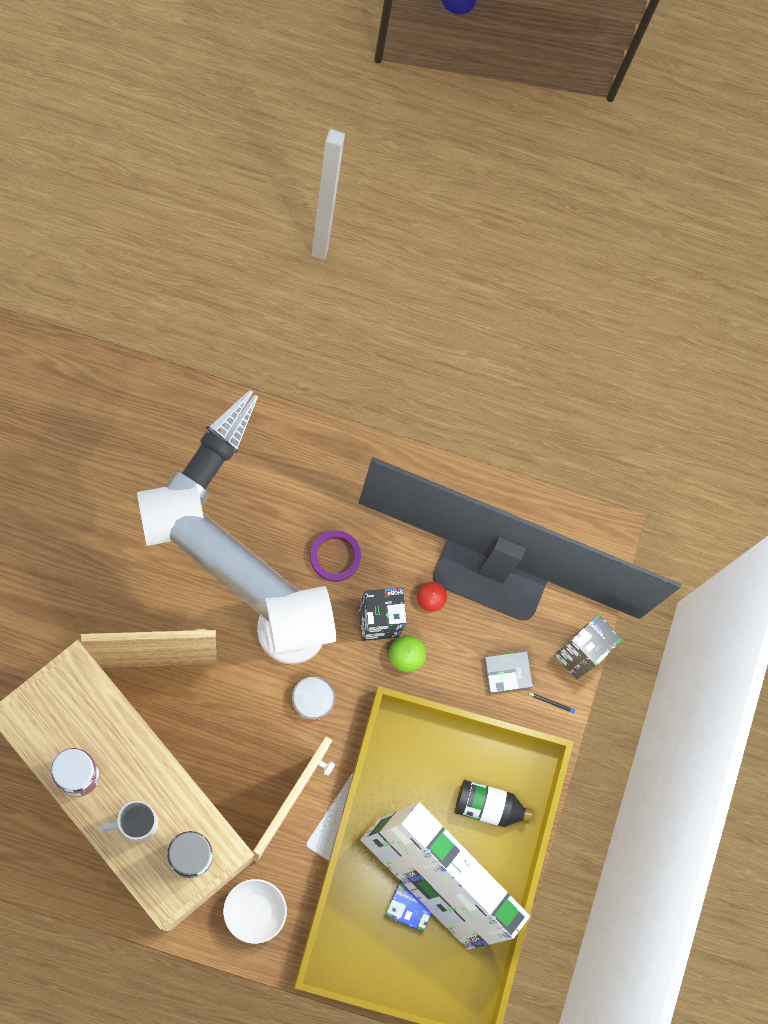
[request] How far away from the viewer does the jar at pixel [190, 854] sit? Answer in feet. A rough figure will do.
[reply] 12 feet
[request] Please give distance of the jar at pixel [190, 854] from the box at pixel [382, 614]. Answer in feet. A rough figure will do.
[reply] 2 feet
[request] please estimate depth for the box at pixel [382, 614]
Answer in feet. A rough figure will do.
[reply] 13 feet
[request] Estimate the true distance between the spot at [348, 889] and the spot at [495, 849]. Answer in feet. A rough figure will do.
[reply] 1 foot
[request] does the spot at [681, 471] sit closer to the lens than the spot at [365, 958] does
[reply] Nope
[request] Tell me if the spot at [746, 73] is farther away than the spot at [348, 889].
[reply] Yep
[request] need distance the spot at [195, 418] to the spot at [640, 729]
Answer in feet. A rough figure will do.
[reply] 5 feet
